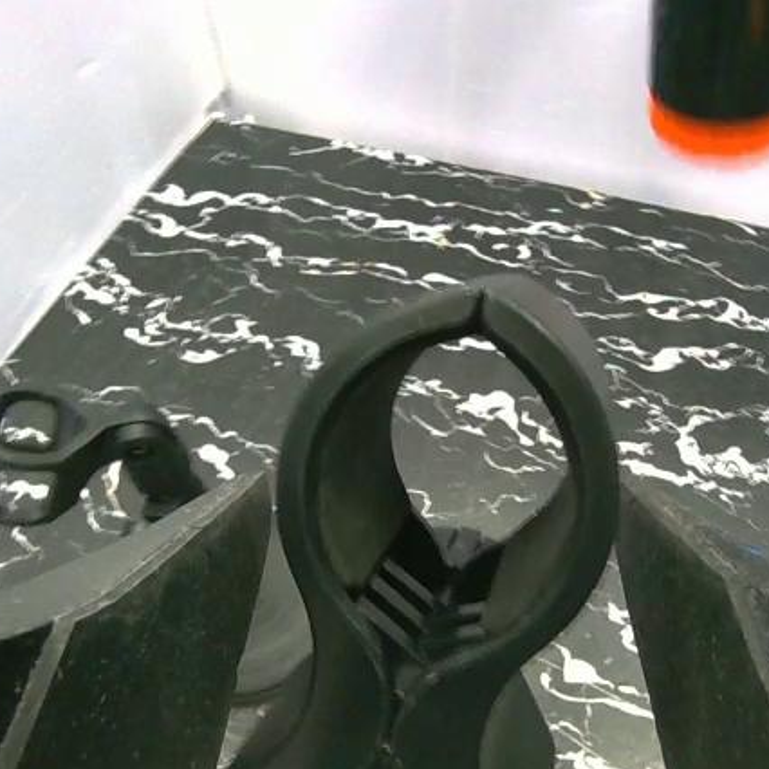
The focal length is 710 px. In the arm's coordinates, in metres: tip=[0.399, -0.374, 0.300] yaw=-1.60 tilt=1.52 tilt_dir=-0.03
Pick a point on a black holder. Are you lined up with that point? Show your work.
Black holder: pixel (408, 730)
Where the gripper would land if lowered vertically: (437, 760)
Error right in the picture ~ -0.006 m
Error up in the picture ~ -0.043 m (measured parallel to the ground, though from here the point appears above the landing spot)
Picture right, in the arm's axes = (cos(yaw), sin(yaw)) = (cos(-1.60), sin(-1.60)) = (-0.029, -1.000)
Picture up, in the arm's axes = (-sin(yaw), cos(yaw)) = (1.000, -0.029)
Move = error right * picture right + error up * picture up = -0.006 * (-0.029, -1.000) + (-0.043) * (1.000, -0.029) = (-0.043, 0.007) m
Goal = tip + move = (0.399, -0.374) + (-0.043, 0.007) = (0.356, -0.367) m
Distance to move = sqrt((-0.043)**2 + 0.007**2) = 0.044 m
Lined up (within 0.02 m)? 0.044 >= 0.02, so no
